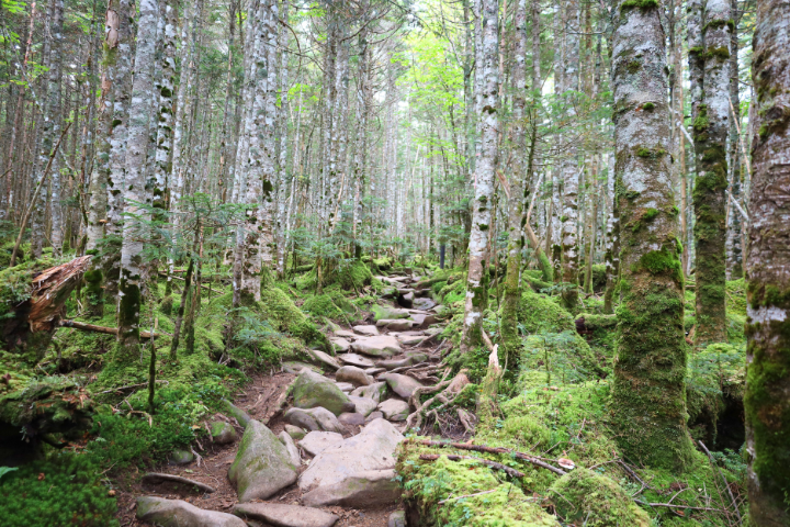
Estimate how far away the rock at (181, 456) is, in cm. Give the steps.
Endpoints: (168, 456), (194, 458)
Real size ≈ 29.4 cm
Size in the image = √((194 − 168)² + (458 − 456)²) = 26 px
Focal length ≈ 380 px
Depth = focal length × real size ÷ size in the image = 380 × 29.4 ÷ 26 = 429.7 cm
